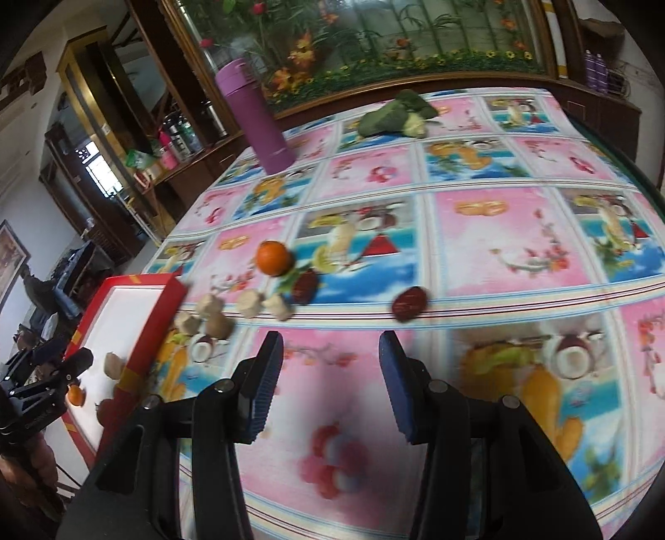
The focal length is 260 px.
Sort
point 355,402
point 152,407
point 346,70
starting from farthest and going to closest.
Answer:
point 346,70 → point 355,402 → point 152,407

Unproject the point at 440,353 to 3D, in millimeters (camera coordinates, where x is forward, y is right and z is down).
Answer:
(138, 66, 48)

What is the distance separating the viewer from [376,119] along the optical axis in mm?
372

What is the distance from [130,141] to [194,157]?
830mm

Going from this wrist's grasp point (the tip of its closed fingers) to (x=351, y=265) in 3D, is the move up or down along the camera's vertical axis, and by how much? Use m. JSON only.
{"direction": "up", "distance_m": 0.044}

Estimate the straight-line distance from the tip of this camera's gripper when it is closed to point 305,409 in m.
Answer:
0.053

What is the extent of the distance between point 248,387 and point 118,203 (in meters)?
4.317

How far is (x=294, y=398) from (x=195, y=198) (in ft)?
5.810

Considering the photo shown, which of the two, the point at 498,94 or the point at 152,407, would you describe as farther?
the point at 498,94

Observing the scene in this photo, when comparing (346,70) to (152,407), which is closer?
(152,407)

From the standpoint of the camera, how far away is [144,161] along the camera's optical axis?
143.3 cm

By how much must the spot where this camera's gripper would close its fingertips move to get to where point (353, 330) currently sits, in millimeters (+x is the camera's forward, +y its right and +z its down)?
(43, 16, 2)

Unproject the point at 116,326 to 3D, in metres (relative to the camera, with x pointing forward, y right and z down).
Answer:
(0.284, -0.323, 0.079)

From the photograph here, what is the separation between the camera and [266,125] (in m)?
0.375

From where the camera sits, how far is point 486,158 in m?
0.252

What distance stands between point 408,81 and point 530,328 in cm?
119.5

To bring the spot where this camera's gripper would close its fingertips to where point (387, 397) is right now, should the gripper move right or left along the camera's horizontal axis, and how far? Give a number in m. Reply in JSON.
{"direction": "right", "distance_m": 0.033}

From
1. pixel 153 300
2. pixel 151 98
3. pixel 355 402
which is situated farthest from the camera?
pixel 151 98

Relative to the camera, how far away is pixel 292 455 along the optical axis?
124mm

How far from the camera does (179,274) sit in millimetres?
324

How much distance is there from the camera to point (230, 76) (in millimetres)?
293

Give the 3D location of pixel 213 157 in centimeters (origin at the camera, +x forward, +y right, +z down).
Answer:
(130.8, -69.0, -69.8)

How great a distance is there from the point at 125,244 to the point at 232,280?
3.876 metres

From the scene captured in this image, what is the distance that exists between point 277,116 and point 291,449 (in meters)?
1.417

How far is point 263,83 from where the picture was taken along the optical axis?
3.517ft

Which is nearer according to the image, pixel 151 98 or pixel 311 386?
pixel 311 386

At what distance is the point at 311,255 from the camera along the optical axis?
24.1cm
